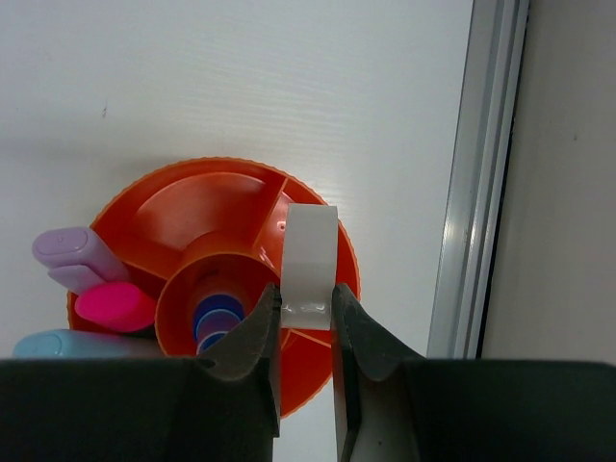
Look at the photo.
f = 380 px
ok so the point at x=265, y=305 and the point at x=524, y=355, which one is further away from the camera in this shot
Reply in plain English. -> The point at x=524, y=355 is further.
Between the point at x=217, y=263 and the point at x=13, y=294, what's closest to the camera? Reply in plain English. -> The point at x=217, y=263, I think.
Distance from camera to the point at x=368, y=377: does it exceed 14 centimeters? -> nope
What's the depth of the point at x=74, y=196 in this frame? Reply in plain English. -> Around 25.6 centimeters.
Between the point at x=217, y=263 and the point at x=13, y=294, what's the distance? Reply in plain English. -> Estimated: 17.8 centimeters.
